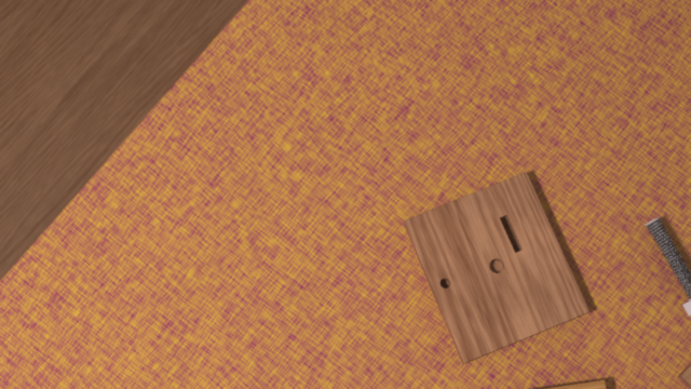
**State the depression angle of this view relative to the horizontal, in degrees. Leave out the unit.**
77

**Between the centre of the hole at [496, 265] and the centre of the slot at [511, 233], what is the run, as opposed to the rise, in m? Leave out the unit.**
0.031

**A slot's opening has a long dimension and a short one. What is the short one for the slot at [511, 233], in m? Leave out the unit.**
0.007

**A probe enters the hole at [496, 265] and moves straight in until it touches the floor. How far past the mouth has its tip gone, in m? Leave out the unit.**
0.009

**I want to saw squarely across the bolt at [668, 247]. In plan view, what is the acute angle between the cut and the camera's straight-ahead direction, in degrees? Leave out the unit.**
63

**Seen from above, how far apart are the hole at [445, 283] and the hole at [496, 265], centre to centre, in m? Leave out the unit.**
0.047

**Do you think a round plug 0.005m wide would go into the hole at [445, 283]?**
Yes.

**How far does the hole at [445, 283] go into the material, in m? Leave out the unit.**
0.012

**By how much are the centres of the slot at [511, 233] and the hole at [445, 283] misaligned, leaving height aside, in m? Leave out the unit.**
0.073

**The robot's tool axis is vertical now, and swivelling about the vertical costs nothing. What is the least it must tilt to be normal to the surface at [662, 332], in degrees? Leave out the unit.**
0

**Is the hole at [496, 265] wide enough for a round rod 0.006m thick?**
Yes.

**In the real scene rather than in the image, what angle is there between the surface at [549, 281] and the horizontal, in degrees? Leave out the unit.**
0

